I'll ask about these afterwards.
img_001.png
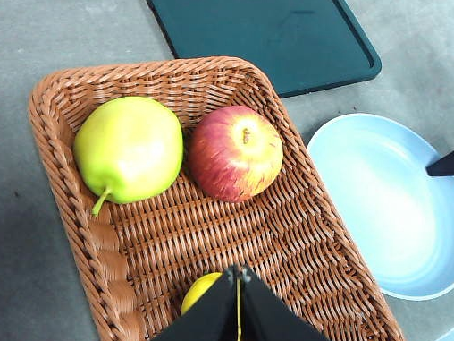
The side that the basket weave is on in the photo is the left.
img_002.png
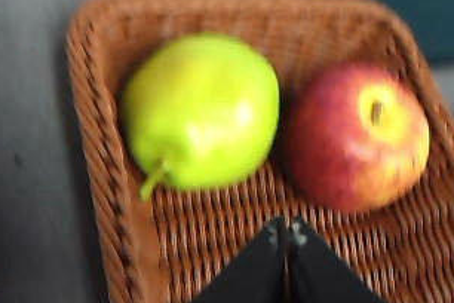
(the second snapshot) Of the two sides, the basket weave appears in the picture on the right.
